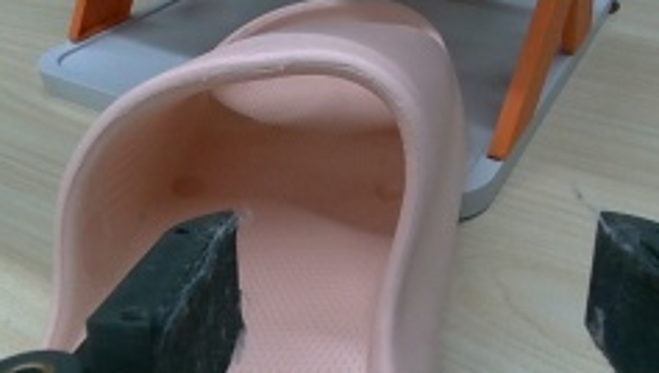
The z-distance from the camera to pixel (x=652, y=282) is 8 cm.
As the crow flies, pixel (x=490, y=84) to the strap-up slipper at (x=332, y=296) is 16 cm.
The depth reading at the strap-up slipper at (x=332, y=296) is 17 cm.
